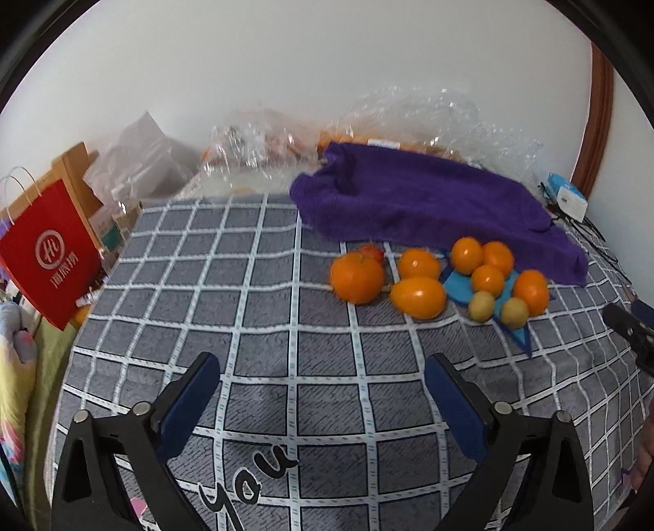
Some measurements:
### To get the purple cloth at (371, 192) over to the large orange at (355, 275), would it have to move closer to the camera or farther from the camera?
Closer

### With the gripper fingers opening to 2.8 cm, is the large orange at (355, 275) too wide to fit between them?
Yes

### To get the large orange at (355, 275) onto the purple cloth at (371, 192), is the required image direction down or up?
Up

